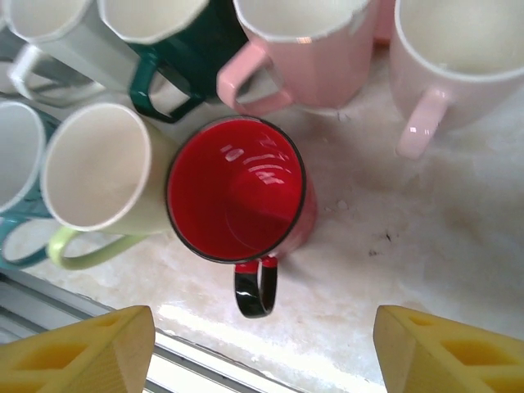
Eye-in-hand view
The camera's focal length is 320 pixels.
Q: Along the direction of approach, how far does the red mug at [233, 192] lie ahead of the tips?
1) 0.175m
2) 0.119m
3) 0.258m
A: 1)
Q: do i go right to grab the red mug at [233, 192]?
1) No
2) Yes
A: 1)
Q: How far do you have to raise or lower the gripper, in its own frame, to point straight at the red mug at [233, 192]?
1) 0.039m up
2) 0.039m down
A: 2)
